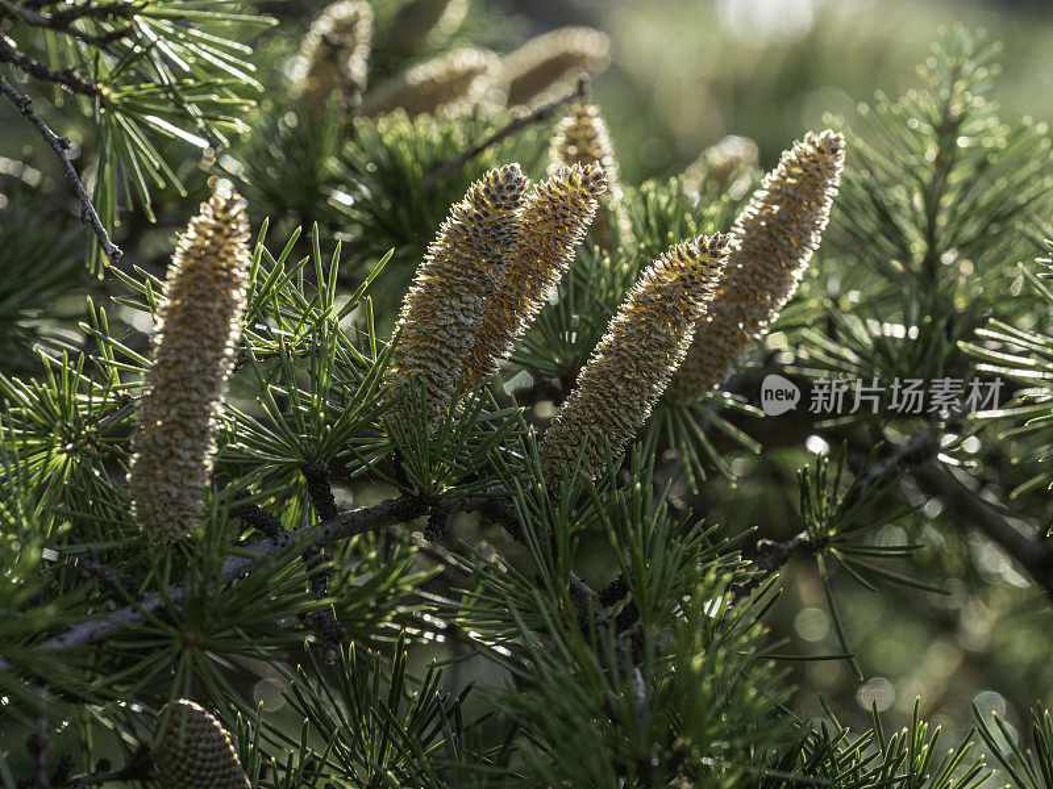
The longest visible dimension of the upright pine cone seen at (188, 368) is 4.8 centimeters.
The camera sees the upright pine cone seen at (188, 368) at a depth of 19.4 centimeters.
